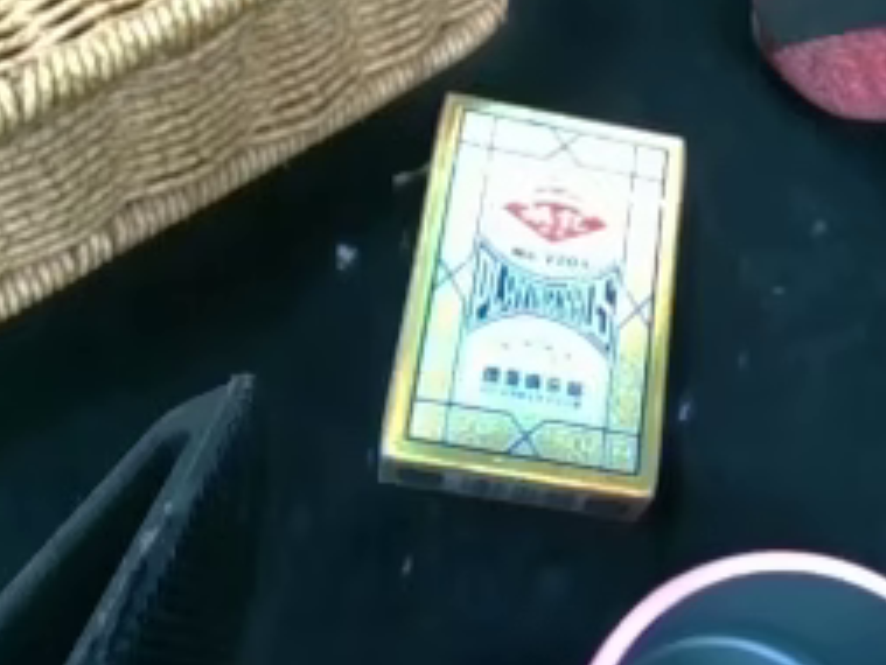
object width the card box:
6.1 cm
